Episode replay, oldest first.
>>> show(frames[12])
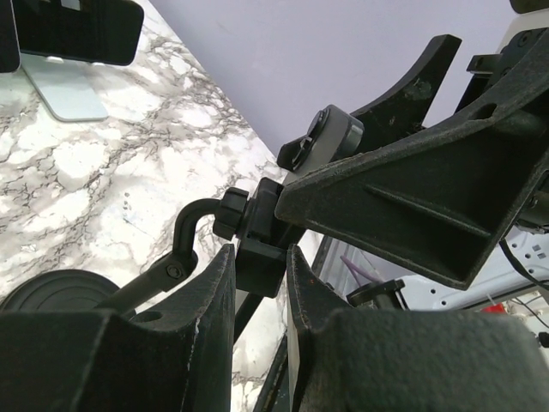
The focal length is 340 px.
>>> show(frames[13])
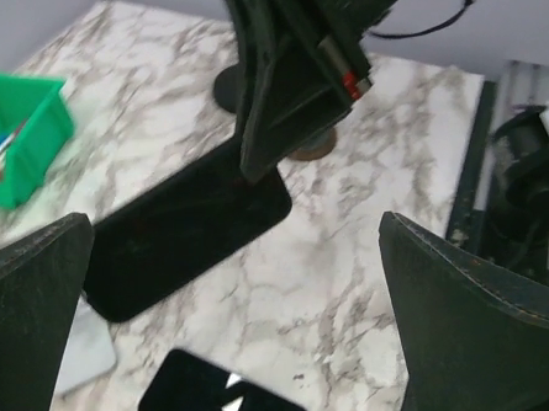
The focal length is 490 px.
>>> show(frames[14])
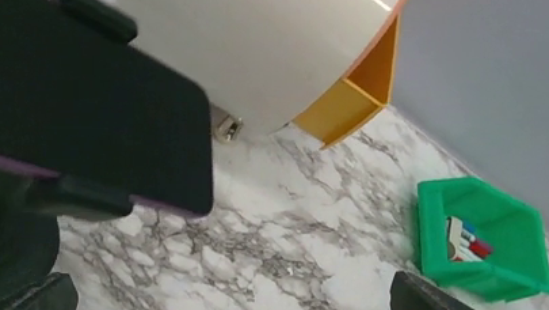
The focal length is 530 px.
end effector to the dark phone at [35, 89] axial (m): 0.075
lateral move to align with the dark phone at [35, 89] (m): left: 0.072
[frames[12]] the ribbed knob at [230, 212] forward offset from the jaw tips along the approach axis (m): 0.027
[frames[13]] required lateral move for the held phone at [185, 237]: left
